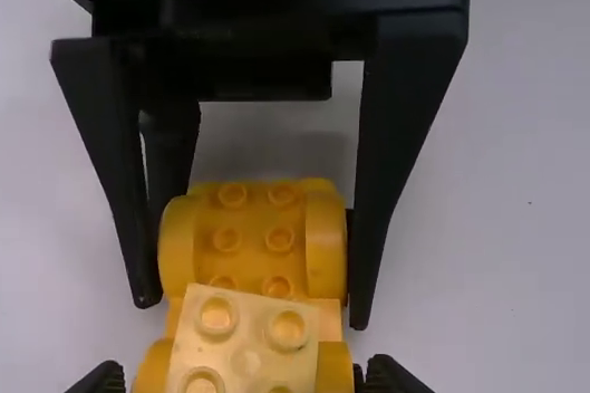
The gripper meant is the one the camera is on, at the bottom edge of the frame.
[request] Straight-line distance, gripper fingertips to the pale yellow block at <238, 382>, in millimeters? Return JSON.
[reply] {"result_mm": 5}
